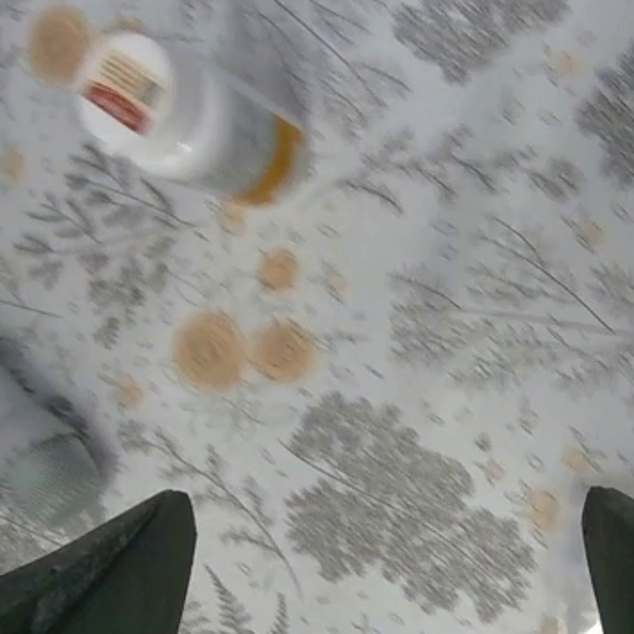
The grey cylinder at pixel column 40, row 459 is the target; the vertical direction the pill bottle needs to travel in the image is down.
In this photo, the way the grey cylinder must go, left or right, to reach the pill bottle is right.
